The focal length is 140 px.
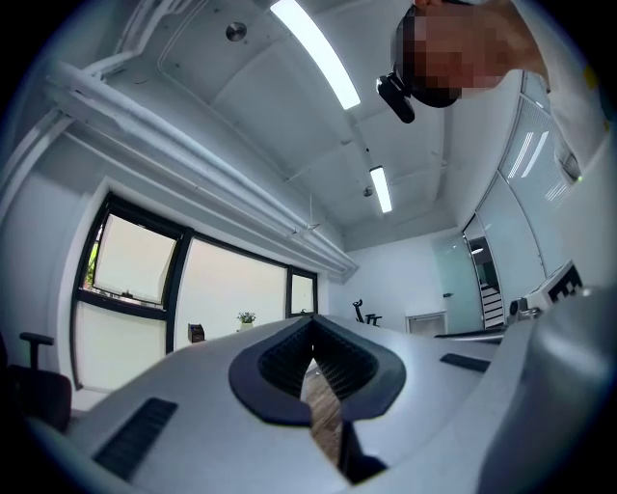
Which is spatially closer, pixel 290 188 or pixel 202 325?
pixel 202 325

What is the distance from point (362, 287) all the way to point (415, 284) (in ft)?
4.091

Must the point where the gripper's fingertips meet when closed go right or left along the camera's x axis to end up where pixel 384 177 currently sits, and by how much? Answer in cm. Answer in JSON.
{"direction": "right", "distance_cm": 111.9}

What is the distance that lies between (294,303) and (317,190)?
226.7cm

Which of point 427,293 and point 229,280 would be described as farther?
point 427,293

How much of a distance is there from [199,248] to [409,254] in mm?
4019

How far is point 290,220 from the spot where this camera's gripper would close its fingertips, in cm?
154.0

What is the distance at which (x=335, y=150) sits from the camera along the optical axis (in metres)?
1.983

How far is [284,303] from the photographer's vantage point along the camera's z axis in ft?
7.661

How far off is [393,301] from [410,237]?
160.6 cm

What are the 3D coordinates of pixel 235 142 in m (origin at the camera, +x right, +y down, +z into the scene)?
(-0.971, -1.371, 1.571)

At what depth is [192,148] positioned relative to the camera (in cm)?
72.6

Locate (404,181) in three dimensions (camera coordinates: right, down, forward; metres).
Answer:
(2.044, -1.370, 2.654)

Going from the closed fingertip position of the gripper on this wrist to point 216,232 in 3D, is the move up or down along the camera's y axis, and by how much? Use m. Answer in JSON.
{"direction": "up", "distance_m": 0.197}

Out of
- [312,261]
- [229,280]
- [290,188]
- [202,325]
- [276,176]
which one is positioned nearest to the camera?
[202,325]

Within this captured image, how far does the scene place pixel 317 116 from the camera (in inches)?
62.81

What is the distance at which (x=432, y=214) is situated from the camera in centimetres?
299.9

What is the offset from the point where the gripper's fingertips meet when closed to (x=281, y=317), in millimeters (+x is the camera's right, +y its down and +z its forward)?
(-450, 1130, 2106)

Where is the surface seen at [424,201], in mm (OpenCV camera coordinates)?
(3090, -1192, 3209)

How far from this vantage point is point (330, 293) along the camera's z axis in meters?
3.058

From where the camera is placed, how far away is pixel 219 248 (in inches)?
64.28

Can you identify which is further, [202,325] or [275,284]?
[275,284]

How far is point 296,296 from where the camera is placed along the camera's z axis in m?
2.602

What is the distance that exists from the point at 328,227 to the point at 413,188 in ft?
7.287

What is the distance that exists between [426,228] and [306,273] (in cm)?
312.0

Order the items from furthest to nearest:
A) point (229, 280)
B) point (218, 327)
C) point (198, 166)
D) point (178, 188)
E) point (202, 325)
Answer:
point (229, 280)
point (218, 327)
point (202, 325)
point (178, 188)
point (198, 166)

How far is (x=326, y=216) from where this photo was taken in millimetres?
3554
